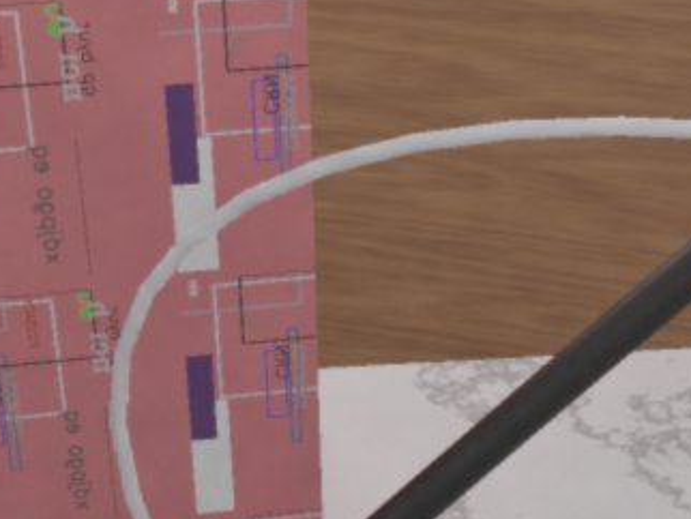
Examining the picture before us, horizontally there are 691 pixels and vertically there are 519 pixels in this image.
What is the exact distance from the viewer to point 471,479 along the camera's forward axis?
1.501 ft

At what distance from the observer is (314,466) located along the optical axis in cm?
53.3

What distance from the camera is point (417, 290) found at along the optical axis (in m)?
1.06

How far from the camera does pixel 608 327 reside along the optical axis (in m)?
0.44
